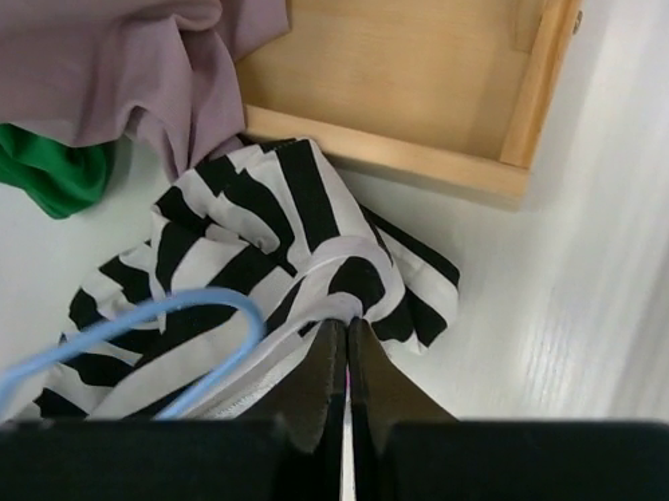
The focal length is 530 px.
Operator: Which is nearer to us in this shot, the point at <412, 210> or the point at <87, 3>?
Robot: point at <87, 3>
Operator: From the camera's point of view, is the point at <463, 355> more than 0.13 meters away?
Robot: yes
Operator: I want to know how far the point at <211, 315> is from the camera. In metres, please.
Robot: 0.287
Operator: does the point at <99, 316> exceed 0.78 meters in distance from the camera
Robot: no
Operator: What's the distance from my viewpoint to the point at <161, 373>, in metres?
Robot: 0.284
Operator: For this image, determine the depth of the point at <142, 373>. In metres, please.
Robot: 0.287
